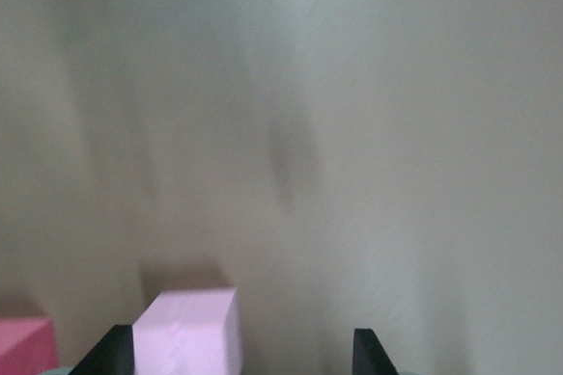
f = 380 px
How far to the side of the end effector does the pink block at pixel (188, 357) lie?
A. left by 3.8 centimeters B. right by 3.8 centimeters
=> A
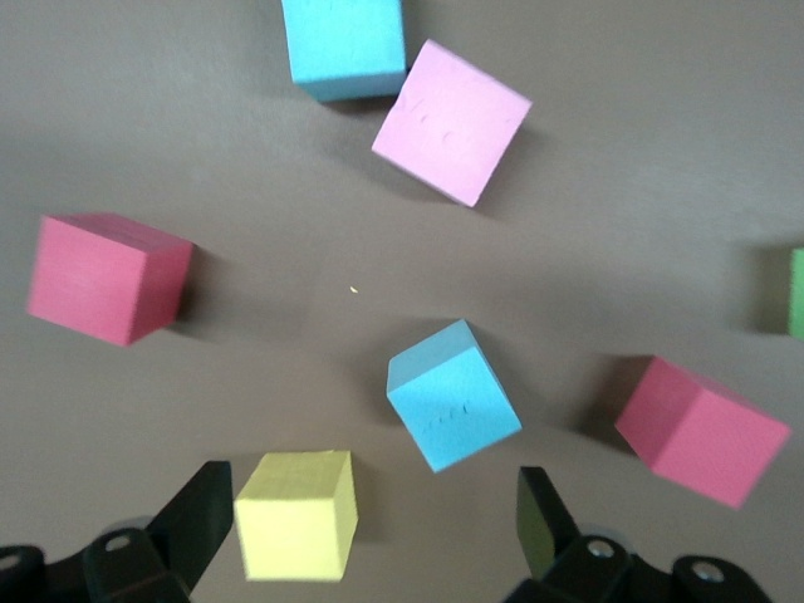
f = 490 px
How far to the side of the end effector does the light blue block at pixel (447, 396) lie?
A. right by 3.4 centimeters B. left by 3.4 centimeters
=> A
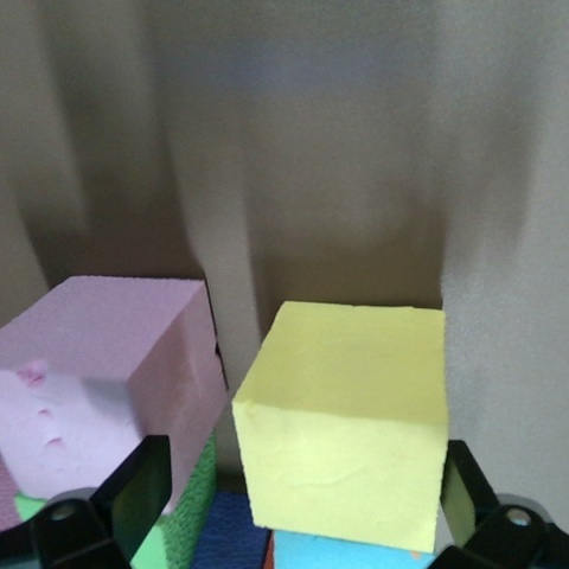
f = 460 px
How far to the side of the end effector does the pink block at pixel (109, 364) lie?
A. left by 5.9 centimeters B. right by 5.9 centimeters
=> A
